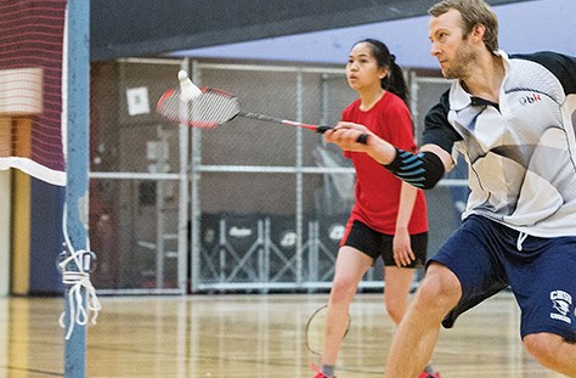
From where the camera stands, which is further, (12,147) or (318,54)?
(318,54)

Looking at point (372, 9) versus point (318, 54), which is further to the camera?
point (318, 54)

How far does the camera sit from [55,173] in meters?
5.06

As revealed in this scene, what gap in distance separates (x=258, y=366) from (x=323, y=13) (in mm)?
3970

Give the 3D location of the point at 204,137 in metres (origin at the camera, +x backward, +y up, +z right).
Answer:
(-21.68, 0.78, -1.27)

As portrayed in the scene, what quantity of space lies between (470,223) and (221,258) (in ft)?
52.9

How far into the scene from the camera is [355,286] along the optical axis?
7.52 meters

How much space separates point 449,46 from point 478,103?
0.24 meters

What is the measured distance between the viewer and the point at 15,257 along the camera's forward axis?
876 inches

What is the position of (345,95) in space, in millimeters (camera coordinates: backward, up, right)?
(-22491, 1477, 911)

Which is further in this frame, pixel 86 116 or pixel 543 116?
pixel 543 116

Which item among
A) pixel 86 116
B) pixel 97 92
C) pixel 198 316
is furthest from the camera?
pixel 97 92

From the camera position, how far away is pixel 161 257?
842 inches

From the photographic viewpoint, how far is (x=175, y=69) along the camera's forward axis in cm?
2145

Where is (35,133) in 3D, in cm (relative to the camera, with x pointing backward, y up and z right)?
(-617, 24, -109)

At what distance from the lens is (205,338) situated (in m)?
12.5

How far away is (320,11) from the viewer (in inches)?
494

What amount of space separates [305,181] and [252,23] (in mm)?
9191

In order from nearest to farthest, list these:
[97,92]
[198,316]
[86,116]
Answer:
[86,116] → [198,316] → [97,92]

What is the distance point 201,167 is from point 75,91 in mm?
17808

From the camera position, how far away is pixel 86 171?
139 inches

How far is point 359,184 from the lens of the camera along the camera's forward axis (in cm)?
772

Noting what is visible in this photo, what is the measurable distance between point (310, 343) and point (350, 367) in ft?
3.05
